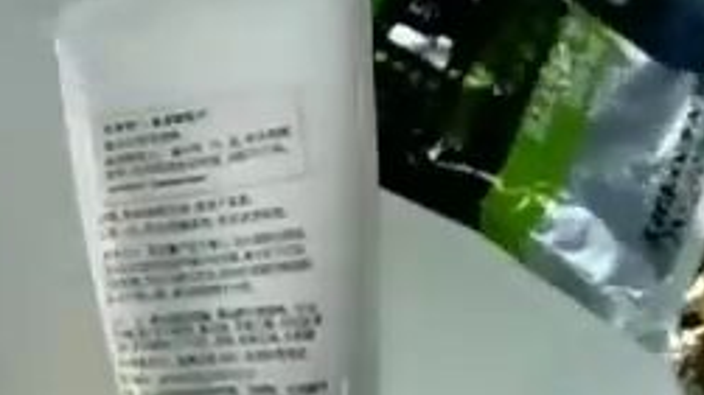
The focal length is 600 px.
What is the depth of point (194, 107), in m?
0.086
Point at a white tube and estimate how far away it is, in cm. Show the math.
Location: (220, 303)
Edges: (107, 341), (376, 329)
Size in the image = √((376 - 107)² + (341 - 329)²) = 269 px
Physical size ≈ 4.3 cm
Distance = focal length × physical size / size in the image = 600 × 4.3 / 269 = 9.6 cm
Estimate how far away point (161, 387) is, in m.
0.092
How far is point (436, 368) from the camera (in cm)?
15.2
